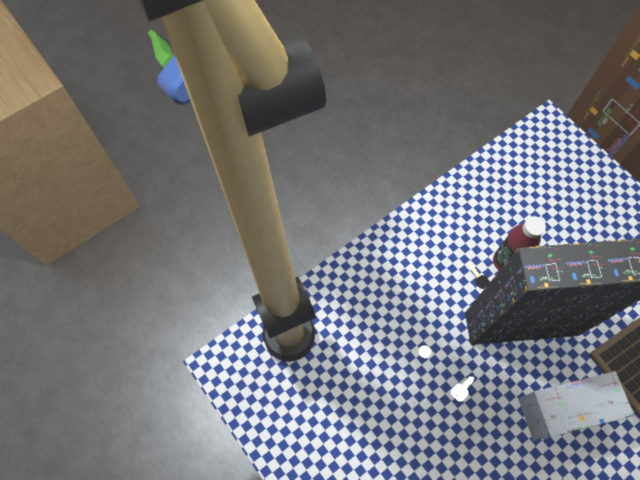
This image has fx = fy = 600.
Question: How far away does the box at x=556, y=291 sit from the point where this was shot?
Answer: Around 72.1 centimetres.

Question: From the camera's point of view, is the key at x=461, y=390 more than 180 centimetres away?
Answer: No.

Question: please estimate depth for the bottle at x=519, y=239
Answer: Around 92.3 centimetres.

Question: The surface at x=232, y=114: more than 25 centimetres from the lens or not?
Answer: Yes.

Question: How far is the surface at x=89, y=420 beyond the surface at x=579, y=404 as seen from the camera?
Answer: Around 72.0 centimetres.

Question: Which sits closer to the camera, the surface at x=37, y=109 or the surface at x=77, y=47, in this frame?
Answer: The surface at x=37, y=109.

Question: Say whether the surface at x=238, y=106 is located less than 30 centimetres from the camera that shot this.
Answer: No.

